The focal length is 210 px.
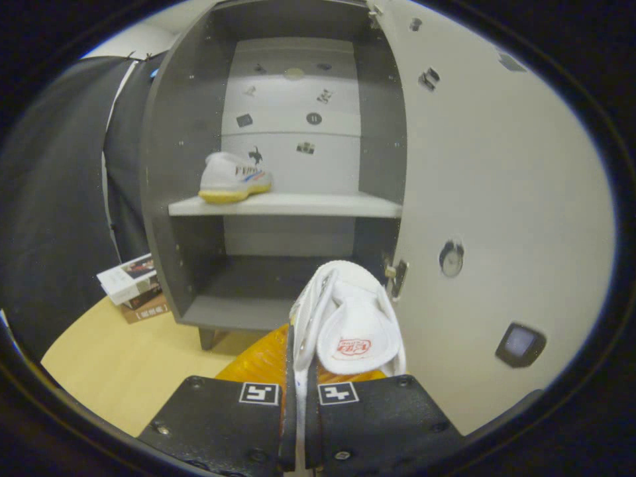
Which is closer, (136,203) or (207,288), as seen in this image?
(207,288)

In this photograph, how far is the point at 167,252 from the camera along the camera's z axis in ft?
0.87

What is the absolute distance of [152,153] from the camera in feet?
0.66

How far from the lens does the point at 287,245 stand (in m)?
0.56

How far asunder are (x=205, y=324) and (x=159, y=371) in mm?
192

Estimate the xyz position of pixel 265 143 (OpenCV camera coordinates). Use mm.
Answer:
(-120, -261, 451)

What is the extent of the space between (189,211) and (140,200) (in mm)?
686

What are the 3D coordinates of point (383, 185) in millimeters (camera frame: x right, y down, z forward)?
(121, -109, 364)

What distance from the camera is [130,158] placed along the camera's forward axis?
574 mm

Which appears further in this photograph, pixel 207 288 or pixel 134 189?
pixel 134 189

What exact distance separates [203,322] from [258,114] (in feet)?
1.74

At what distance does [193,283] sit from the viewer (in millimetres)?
342

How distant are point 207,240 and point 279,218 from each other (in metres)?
0.19

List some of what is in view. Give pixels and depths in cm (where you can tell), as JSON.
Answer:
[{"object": "white shoe", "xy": [348, 324]}, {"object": "wooden desk", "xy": [130, 371]}, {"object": "cabinet", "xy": [177, 199], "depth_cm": 28.2}]

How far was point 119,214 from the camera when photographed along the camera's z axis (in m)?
0.64

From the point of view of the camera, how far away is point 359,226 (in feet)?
1.70

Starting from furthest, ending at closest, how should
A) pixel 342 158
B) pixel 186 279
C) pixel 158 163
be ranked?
1. pixel 342 158
2. pixel 186 279
3. pixel 158 163

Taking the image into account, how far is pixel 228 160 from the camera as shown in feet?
0.81
